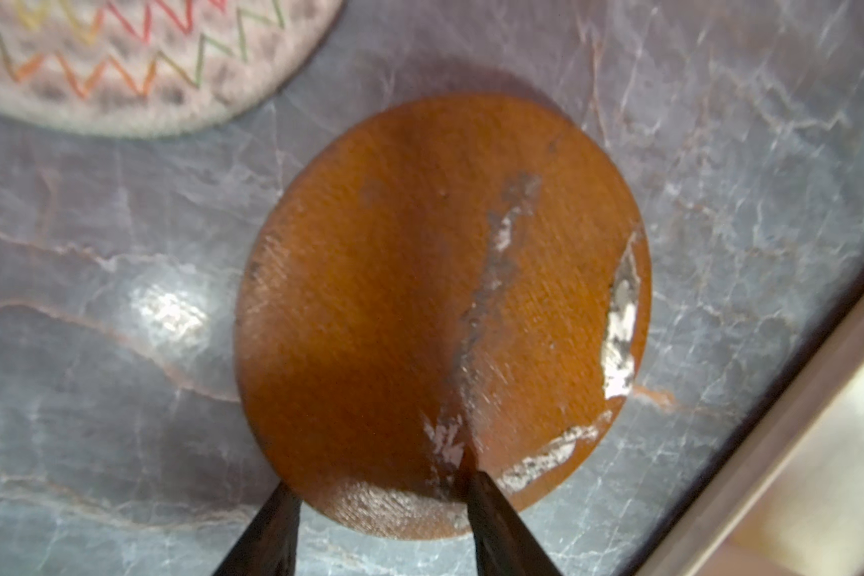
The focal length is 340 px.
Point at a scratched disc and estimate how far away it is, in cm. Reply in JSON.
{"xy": [443, 302], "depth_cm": 8.2}
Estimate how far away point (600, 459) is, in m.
0.120
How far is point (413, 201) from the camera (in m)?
0.076
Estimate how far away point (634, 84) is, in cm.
8.8
